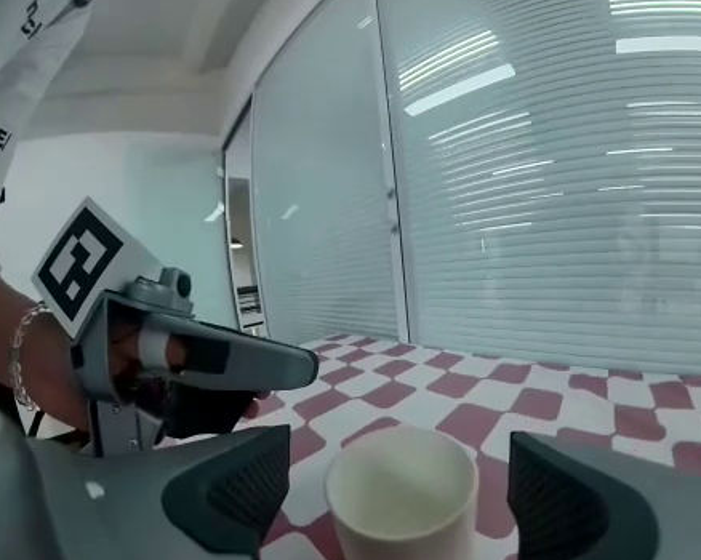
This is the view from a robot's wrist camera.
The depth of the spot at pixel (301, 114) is 112cm.
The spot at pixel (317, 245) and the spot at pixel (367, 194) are 35cm apart.
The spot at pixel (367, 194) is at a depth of 80cm.
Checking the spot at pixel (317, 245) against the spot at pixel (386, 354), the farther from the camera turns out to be the spot at pixel (317, 245).
